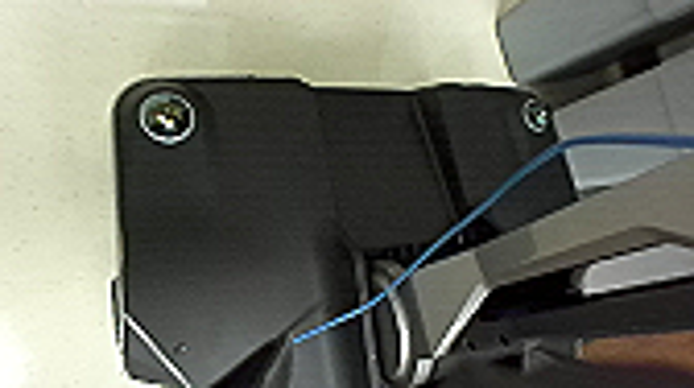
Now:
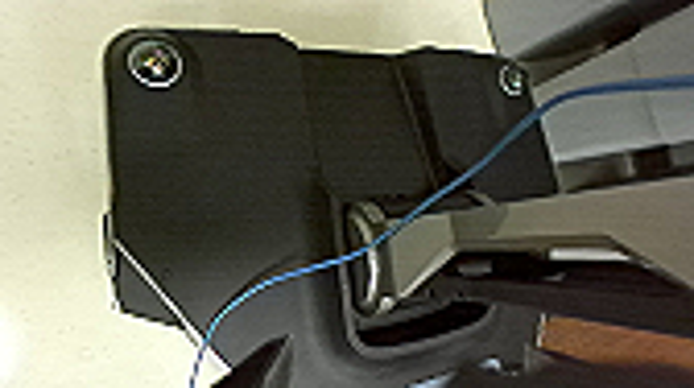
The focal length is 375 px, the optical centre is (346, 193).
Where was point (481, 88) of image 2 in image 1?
[504, 124]
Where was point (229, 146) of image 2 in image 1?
[244, 201]
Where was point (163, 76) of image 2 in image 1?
[175, 130]
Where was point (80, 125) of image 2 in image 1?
[86, 166]
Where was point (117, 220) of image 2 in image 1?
[127, 291]
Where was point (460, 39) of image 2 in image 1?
[473, 62]
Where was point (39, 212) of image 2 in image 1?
[43, 259]
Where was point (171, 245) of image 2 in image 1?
[185, 314]
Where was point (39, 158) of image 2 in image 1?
[43, 202]
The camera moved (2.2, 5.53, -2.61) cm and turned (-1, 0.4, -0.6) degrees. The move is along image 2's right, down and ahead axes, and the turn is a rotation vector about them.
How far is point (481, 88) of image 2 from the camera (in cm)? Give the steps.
Match in image 1: (504, 124)
Lens distortion: small
Corrected for the turn = (504, 124) rotated by (1, -0.4, 0.6) degrees = (502, 119)
Shift in y = 119 − 88 = 31 px
Pixels from centre = 119 − 193 = -74 px
Depth = (focal length × move down − pixels from centre × move ahead) ÷ shift = (375 × 5.53 − (-74) × (-2.61)) ÷ 31 = (2073.75 − 193.14) ÷ 31 = 1880.61 ÷ 31 = 60.7 cm
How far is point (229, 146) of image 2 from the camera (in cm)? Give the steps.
Match in image 1: (244, 201)
Lens distortion: small
Corrected for the turn = (244, 201) rotated by (1, -0.4, 0.6) degrees = (241, 193)
Shift in y = 193 − 146 = 47 px
Pixels from centre = 193 − 193 = 0 px
Depth = (focal length × move down − pixels from centre × move ahead) ÷ shift = (375 × 5.53 − 0 × (-2.61)) ÷ 47 = (2073.75 − 0) ÷ 47 = 2073.75 ÷ 47 = 44.1 cm
